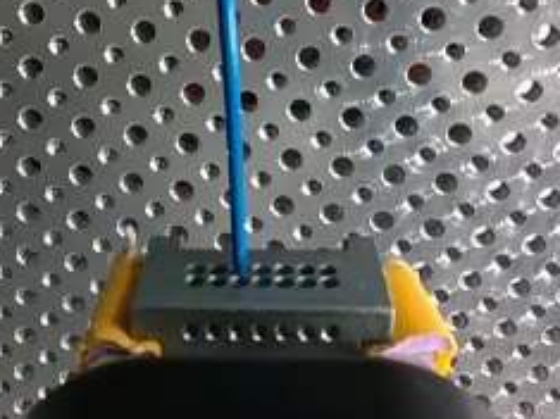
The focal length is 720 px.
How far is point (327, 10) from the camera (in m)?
0.25
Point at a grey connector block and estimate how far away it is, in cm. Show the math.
Location: (308, 308)
Opposite edges: (137, 296), (387, 296)
Span in the image = 387 - 137 = 250 px
Real span: about 4.0 cm
Depth = focal length * real span / span in the image = 720 * 4.0 / 250 = 11.5 cm
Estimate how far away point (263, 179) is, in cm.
28.3
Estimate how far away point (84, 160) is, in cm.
27.9
